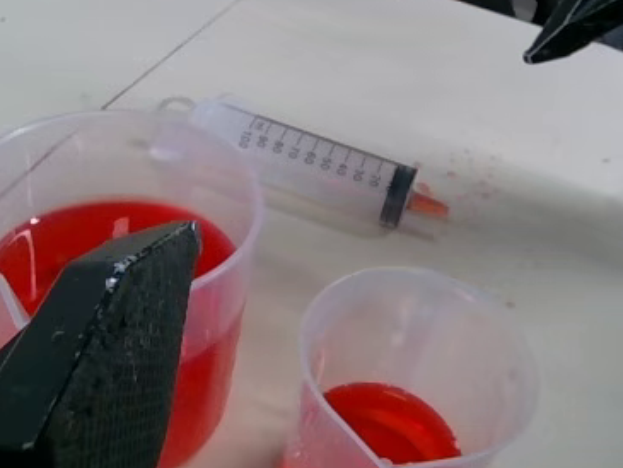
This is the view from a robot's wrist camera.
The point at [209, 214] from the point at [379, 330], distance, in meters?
about 0.078 meters
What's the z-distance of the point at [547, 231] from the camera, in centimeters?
about 41.1 centimeters
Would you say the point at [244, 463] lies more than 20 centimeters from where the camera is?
yes
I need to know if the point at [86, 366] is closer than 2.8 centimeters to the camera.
no
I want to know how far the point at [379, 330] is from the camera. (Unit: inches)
about 10.2 inches
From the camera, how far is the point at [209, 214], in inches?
about 10.1 inches
